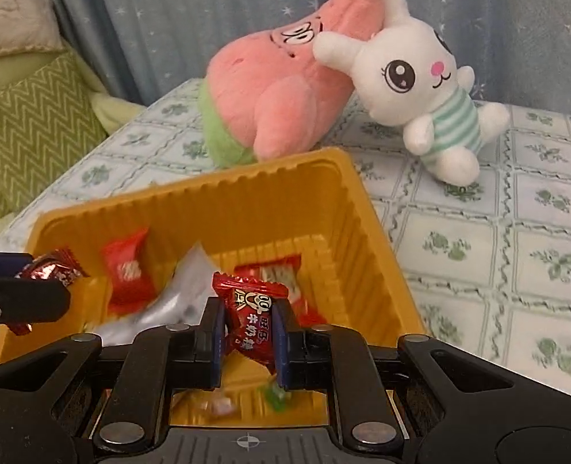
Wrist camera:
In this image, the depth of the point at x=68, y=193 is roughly 47.2 cm.
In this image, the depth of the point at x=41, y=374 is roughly 7.4 cm.
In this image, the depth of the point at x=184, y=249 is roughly 35.7 cm.
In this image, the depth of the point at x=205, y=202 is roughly 33.7 cm.
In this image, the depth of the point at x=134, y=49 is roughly 113.7 cm.
